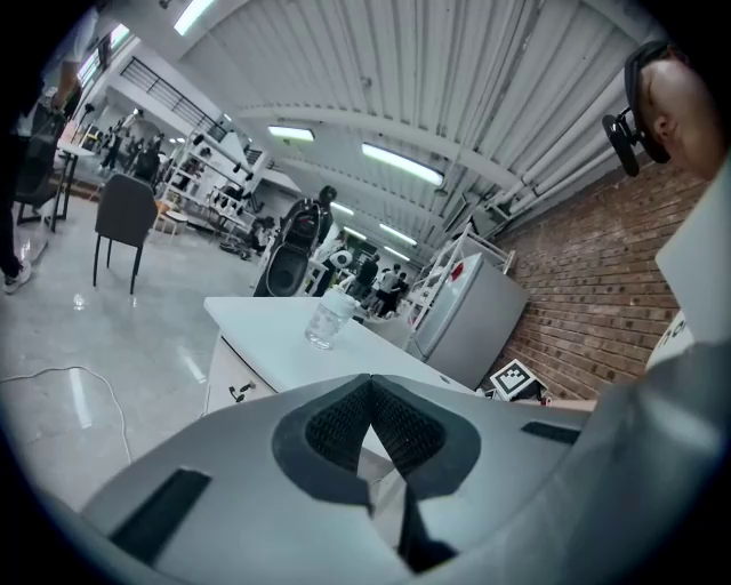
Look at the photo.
Q: Distance of point x=404, y=231 from the lens in feet?
A: 14.6 ft
Q: Depth reading at point x=339, y=137 in feet?
A: 8.3 ft
Q: Camera-to-point x=448, y=347 range in feet?
A: 3.8 ft
